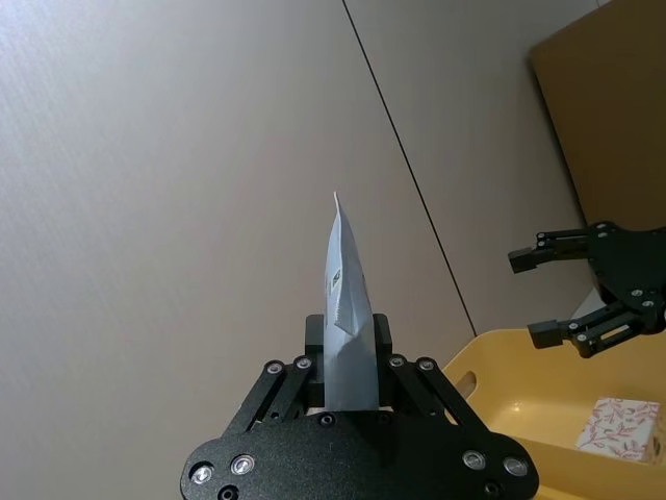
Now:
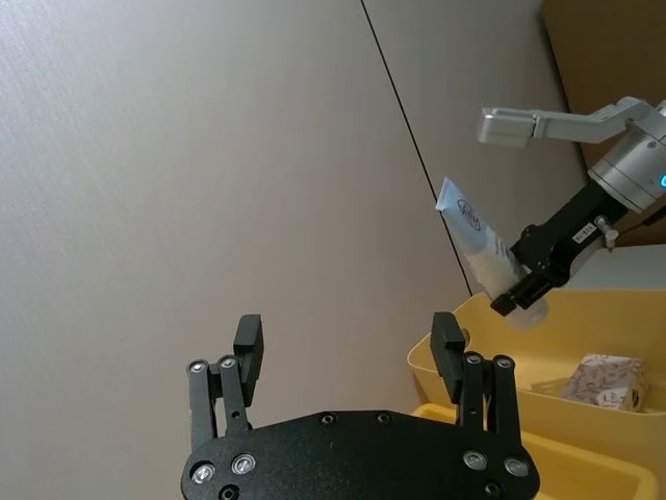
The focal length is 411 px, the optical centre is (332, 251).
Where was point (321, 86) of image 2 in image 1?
[322, 127]
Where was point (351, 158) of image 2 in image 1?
[353, 198]
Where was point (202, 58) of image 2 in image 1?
[205, 99]
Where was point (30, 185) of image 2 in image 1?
[23, 228]
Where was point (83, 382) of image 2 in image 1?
[70, 442]
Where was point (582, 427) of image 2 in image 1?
[610, 482]
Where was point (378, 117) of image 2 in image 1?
[378, 157]
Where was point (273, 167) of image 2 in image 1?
[275, 207]
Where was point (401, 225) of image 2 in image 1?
[403, 265]
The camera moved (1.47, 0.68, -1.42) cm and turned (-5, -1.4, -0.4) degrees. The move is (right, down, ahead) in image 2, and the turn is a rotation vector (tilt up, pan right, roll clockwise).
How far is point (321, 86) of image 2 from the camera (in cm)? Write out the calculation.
In image 1: (322, 127)
Lens distortion: small
Without the rotation = (322, 127) rotated by (5, 1.4, 0.4) degrees = (333, 87)
Disparity in x = 333 - 321 = 12 px
Pixels from centre = 333 - 332 = 1 px
Depth = (focal length × move right - pixels from centre × move ahead) / disparity = (411 × 1.47 - 1 × (-1.42)) / 12 = (604.17 - (-1.42)) / 12 = 605.59 / 12 = 50.5 cm
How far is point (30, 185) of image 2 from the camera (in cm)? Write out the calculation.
In image 1: (23, 228)
Lens distortion: small
Without the rotation = (23, 228) rotated by (5, 1.4, 0.4) degrees = (36, 190)
Disparity in x = 36 - 30 = 6 px, too small to triangulate
Estimated depth ≈ 32.9 cm
